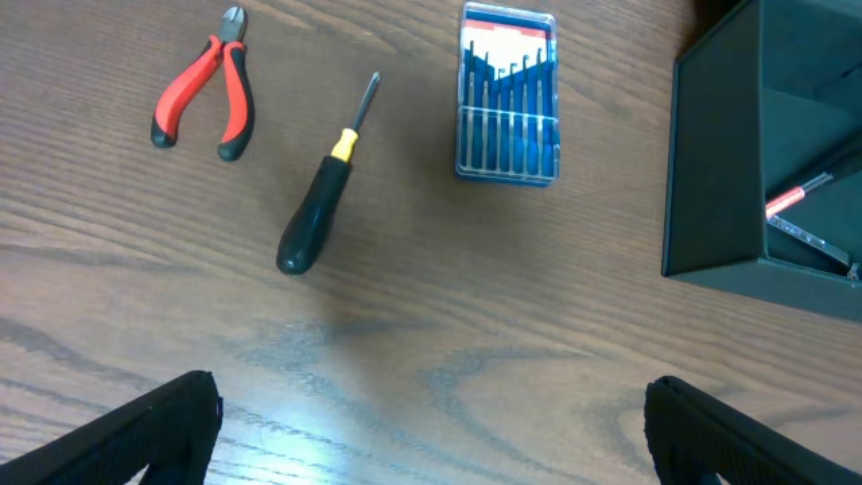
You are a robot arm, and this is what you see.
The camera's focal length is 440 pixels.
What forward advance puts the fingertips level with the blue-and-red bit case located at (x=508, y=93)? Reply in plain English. The approach-axis offset between the TCP and the blue-and-red bit case is 10.0 inches.
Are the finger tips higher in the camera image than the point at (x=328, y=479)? Yes.
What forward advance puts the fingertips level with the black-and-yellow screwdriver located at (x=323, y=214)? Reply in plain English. The approach-axis offset between the TCP and the black-and-yellow screwdriver is 6.9 inches.
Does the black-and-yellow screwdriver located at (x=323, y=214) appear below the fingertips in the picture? No.
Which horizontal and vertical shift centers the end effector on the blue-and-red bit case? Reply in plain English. Relative to where the gripper currently aims, the blue-and-red bit case lies 2.1 inches right and 1.2 inches up.
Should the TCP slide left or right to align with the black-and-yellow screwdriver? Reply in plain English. Aligning the TCP with the black-and-yellow screwdriver requires a shift to the left.
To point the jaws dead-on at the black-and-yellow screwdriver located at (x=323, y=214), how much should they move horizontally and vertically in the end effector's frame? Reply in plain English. To center the black-and-yellow screwdriver located at (x=323, y=214) on the tool axis, the gripper moves 2.6 inches left and 1.2 inches down.
